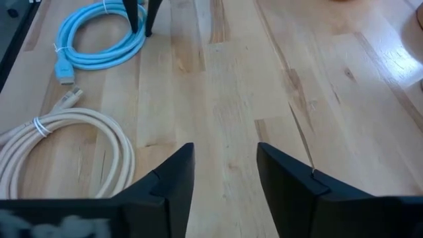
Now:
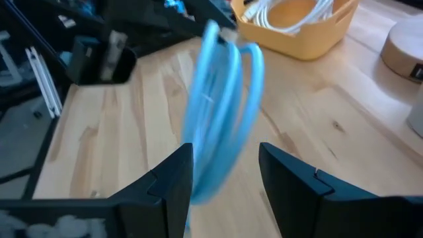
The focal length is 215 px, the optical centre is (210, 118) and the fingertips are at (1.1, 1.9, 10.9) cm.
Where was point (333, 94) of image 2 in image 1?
[353, 41]
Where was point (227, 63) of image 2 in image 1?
out of view
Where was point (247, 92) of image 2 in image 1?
[262, 21]
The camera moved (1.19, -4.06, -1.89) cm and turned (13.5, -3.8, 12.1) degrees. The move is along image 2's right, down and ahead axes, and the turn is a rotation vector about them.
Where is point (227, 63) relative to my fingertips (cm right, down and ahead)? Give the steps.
Same point in image 1: out of view, so can't triangulate
Depth by eye ≈ 12.3 cm
Right of the camera = (x − centre x) × depth / focal length = (227 − 210) × 12.3 / 215 = 1.0 cm
Down from the camera = (y − centre y) × depth / focal length = (63 − 118) × 12.3 / 215 = -3.1 cm
Offset = (right, down, depth) − fingertips = (1.0, -3.1, 12.3) − (1.1, 1.9, 10.9) = (-0.1, -5.0, 1.4) cm
Between the fingers? no
